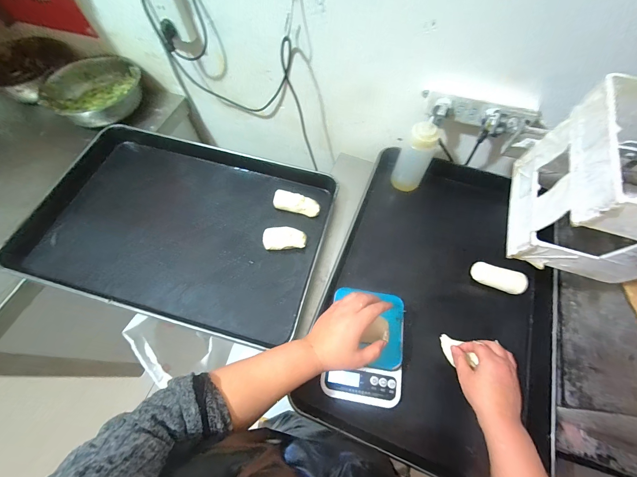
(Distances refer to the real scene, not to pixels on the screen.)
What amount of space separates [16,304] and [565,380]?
1.015m

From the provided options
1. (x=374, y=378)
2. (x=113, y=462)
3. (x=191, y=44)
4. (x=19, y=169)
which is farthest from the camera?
(x=19, y=169)

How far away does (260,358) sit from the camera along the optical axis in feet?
1.146

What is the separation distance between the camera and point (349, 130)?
719mm

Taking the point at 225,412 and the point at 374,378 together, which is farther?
the point at 374,378

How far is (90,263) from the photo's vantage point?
1.838 ft

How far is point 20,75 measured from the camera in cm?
83.6

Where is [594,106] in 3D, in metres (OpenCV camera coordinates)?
(0.289, -0.138, 0.286)

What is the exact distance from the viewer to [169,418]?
0.883 ft

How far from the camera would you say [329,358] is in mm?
369

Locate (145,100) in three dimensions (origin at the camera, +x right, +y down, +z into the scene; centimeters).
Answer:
(-49.7, -39.7, 78.4)

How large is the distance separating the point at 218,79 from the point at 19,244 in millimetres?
579

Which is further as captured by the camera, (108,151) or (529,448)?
(108,151)

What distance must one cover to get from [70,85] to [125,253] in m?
0.576

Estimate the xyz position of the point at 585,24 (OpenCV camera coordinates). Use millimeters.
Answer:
(421, -338, 430)

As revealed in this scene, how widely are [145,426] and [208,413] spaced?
57mm

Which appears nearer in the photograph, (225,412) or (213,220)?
(225,412)

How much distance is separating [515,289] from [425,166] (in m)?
0.307

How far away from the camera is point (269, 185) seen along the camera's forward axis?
2.188ft

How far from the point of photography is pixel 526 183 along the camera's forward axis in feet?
1.208

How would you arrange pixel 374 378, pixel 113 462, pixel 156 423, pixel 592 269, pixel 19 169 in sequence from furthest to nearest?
pixel 19 169
pixel 374 378
pixel 592 269
pixel 156 423
pixel 113 462

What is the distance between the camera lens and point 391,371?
462 mm

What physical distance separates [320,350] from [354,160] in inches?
19.67
